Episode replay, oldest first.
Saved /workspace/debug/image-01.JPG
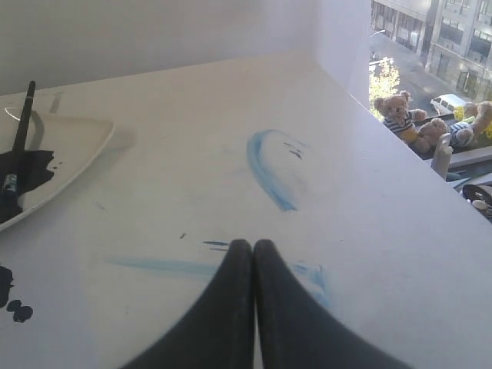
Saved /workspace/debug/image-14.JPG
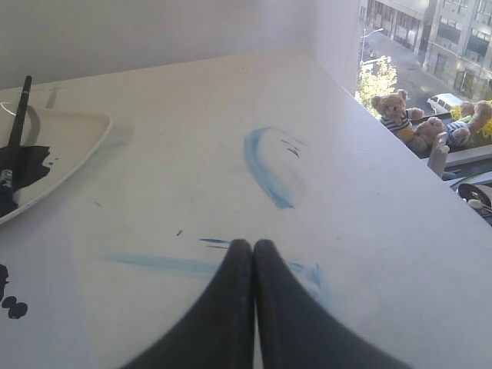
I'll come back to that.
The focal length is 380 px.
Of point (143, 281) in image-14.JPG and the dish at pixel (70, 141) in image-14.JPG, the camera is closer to point (143, 281) in image-14.JPG.
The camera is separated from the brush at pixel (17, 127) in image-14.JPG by 20.1 in.
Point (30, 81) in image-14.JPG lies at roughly 24.6 in from the camera.
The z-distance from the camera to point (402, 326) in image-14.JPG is 10.3 in.
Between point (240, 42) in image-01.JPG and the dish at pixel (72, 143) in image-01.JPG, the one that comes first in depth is the dish at pixel (72, 143) in image-01.JPG.
